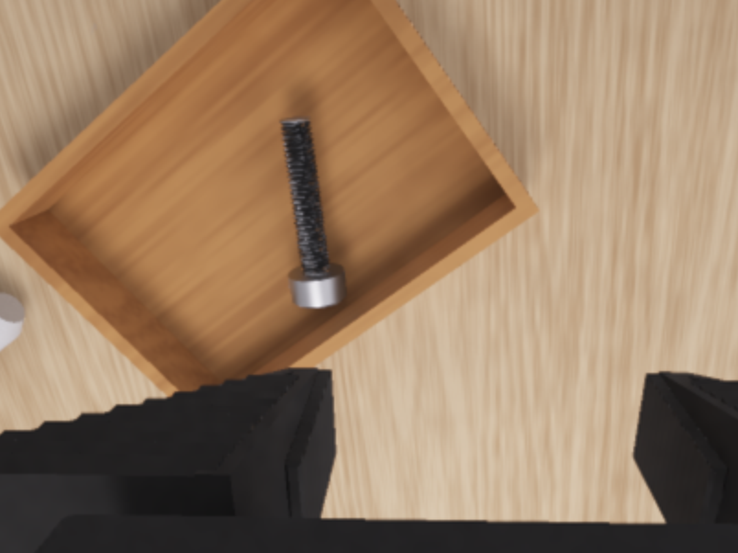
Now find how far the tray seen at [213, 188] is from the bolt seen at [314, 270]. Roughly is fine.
Approximately 4 cm.
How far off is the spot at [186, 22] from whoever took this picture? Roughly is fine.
About 20 cm.
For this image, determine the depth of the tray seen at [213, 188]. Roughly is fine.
It's roughly 21 cm from the lens.
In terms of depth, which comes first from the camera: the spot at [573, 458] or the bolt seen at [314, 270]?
The bolt seen at [314, 270], it seems.
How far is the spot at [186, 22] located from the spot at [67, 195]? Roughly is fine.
approx 7 cm
